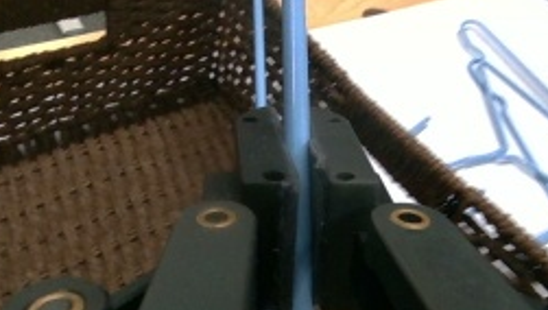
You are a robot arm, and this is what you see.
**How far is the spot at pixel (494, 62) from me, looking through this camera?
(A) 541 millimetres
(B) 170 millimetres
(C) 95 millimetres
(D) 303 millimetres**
(A)

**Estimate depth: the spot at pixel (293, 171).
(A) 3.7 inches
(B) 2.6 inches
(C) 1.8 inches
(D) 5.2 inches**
(A)

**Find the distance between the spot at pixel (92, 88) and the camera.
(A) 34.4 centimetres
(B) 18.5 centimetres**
(A)

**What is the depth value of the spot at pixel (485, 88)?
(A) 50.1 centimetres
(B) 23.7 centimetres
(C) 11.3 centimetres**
(A)

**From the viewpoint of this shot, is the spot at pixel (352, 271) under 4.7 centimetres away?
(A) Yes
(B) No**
(B)

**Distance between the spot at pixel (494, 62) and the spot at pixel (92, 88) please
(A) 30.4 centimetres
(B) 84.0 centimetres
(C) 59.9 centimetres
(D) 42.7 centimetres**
(D)

